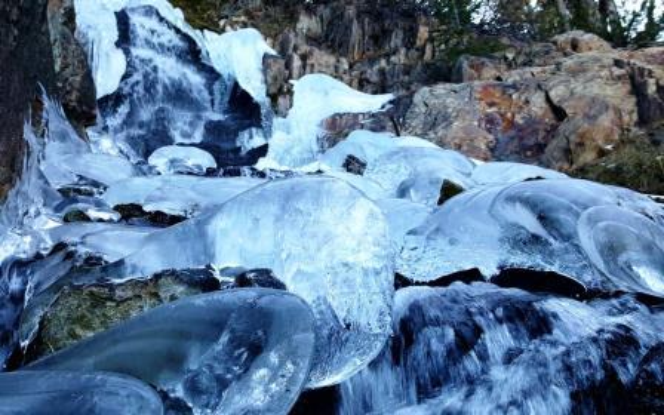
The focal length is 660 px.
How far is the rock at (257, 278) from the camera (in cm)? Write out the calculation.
Edge pixels: (222, 281), (283, 283)
Actual size ≈ 20.8 cm
Apparent size = √((283 − 222)² + (283 − 281)²) = 61 px
Depth = focal length × actual size / apparent size = 660 × 20.8 / 61 = 225.0 cm
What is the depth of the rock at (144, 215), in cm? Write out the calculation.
Edge pixels: (113, 207), (177, 223)
Actual size ≈ 34.6 cm
Apparent size = √((177 − 113)² + (223 − 207)²) = 66 px
Depth = focal length × actual size / apparent size = 660 × 34.6 / 66 = 346.0 cm
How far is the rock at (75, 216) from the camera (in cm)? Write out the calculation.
Edge pixels: (62, 219), (91, 218)
Actual size ≈ 14.0 cm
Apparent size = √((91 − 62)² + (219 − 218)²) = 29 px
Depth = focal length × actual size / apparent size = 660 × 14.0 / 29 = 318.6 cm
